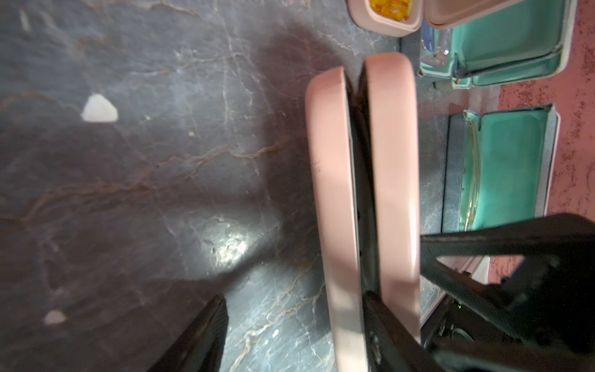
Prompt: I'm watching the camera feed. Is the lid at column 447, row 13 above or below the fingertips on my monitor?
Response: above

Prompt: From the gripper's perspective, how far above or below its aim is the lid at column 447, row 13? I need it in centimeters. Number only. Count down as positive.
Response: -12.2

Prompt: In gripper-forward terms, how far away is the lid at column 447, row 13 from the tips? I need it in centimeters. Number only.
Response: 11.9

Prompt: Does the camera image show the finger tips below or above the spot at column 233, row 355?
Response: above

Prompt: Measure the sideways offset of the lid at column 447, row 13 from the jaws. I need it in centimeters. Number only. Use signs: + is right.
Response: +10.7

